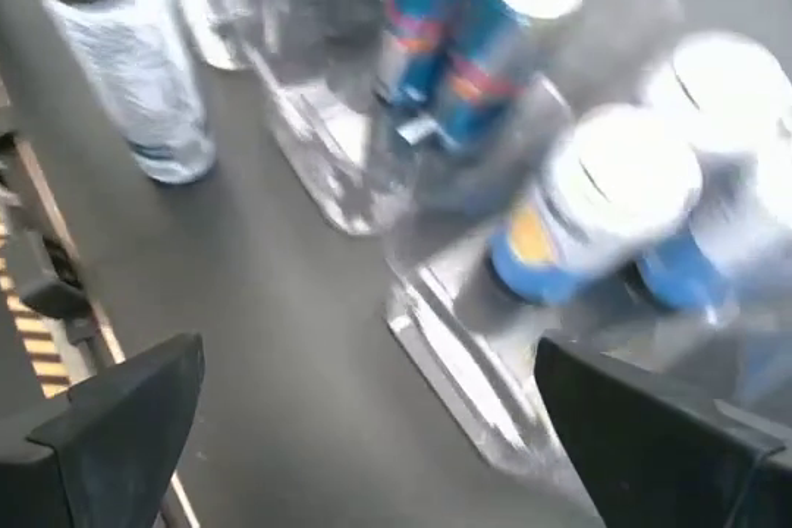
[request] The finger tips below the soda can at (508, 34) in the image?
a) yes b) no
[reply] a) yes
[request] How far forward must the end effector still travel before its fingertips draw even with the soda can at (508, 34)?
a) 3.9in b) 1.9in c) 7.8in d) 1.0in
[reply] c) 7.8in
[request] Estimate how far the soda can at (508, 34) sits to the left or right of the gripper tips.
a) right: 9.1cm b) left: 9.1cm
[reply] a) right: 9.1cm
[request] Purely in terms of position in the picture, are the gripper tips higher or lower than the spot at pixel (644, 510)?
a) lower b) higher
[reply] b) higher
